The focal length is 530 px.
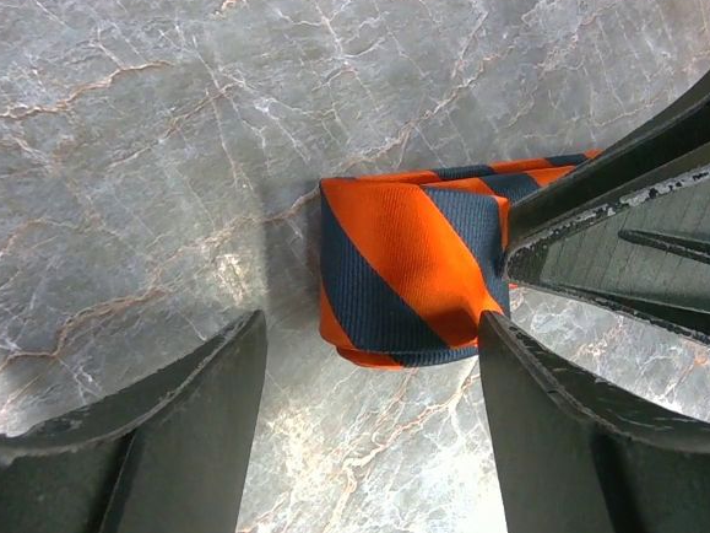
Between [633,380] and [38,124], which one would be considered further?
[633,380]

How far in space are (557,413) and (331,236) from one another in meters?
0.084

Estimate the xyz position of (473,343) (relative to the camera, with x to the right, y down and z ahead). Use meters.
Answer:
(0.034, 0.022, 0.149)

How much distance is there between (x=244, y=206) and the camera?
16.3 cm

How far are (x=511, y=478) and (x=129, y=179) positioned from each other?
12.3 centimetres

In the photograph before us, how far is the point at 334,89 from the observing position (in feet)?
0.584

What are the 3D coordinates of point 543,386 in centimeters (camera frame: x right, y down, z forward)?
(3.3, 2.1, 9.2)

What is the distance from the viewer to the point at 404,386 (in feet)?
0.636

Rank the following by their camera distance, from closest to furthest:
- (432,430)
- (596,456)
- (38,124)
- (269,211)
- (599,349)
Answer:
(596,456) → (38,124) → (269,211) → (432,430) → (599,349)

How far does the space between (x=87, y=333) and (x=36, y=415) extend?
0.076 ft

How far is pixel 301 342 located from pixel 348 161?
6.3 cm

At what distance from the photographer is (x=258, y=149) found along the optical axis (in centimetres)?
16.5

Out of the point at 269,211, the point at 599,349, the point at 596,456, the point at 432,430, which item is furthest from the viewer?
the point at 599,349

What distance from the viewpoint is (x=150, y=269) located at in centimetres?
15.0

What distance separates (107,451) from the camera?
6.4cm

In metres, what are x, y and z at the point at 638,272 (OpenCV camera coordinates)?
(0.082, 0.002, 0.150)

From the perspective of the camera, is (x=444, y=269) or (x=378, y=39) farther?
(x=378, y=39)

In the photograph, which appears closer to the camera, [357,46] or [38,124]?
[38,124]

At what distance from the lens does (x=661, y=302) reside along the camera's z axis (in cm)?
15.3

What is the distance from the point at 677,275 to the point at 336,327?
9.9cm

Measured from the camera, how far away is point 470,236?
14.7cm

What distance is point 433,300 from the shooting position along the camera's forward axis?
142 mm

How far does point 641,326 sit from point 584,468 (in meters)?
0.229
